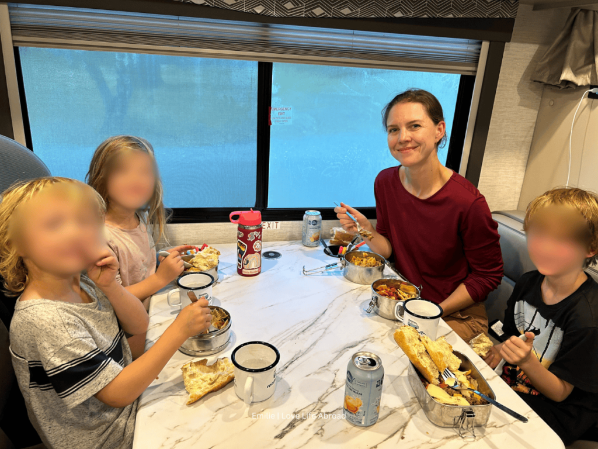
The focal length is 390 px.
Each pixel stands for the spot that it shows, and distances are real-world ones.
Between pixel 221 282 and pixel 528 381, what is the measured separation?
3.39 ft

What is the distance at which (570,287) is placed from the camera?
1111 millimetres

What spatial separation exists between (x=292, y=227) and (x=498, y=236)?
0.92m

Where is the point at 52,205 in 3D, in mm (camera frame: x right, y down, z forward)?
(-494, -38, 784)

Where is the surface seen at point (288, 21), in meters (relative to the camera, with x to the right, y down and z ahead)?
(-0.04, -0.82, 1.59)

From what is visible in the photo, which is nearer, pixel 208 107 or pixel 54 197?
pixel 54 197

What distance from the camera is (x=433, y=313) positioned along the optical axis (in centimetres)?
109

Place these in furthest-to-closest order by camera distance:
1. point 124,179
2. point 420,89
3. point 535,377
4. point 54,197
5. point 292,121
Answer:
point 292,121
point 420,89
point 124,179
point 535,377
point 54,197

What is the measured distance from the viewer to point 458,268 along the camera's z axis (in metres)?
1.64

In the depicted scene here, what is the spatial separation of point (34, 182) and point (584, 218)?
1316mm

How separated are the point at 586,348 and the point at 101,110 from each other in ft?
6.26

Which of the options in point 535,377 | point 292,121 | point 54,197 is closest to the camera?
point 54,197

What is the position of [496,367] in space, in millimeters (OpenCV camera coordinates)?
(568, 410, 1123)

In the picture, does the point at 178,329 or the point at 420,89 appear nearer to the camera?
the point at 178,329

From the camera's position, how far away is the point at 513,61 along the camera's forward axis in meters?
1.95

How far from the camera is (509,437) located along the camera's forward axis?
0.82m

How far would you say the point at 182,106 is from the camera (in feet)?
5.75

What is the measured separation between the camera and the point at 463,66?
1885 mm

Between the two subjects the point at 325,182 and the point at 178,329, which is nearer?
the point at 178,329

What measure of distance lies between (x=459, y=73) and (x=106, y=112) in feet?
5.41

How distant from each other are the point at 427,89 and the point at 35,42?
68.8 inches

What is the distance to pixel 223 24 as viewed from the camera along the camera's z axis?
5.24 ft

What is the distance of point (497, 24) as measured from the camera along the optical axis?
1.79 meters
